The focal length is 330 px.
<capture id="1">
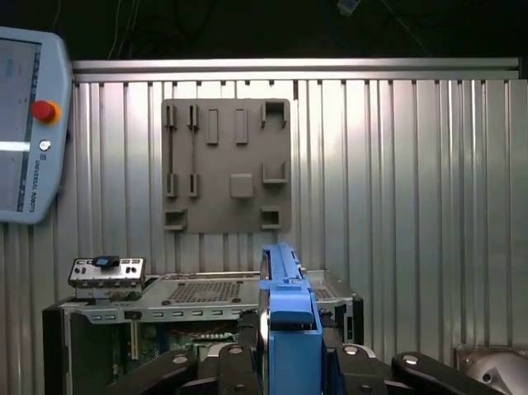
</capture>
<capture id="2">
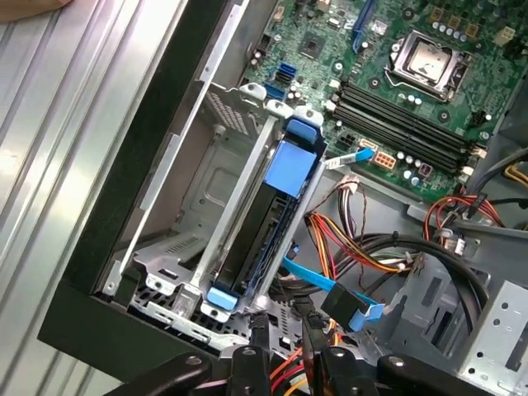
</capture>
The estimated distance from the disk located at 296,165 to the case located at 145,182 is 8.3 cm.
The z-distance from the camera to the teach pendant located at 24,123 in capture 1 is 49.5 cm.
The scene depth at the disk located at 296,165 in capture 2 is 18.5 cm.
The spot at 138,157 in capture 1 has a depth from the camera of 53.3 cm.
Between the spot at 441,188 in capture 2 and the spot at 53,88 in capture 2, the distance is 41.9 cm.
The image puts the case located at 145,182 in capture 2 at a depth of 17.2 cm.
